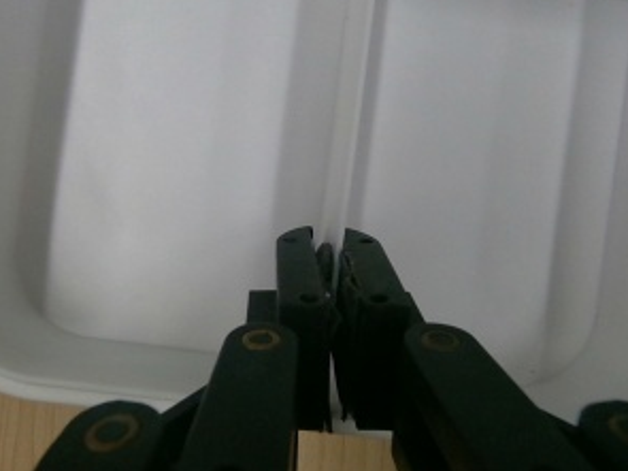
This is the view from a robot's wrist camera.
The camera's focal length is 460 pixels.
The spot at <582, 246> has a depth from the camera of 19.6 cm.
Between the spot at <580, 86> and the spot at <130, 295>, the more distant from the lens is the spot at <580, 86>.
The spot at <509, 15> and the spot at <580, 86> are 4.1 cm apart.
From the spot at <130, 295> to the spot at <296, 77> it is 10.5 cm.
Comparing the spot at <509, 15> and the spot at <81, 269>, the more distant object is the spot at <509, 15>.
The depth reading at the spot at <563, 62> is 19.7 cm.
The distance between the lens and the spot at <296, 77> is 18.1 cm.
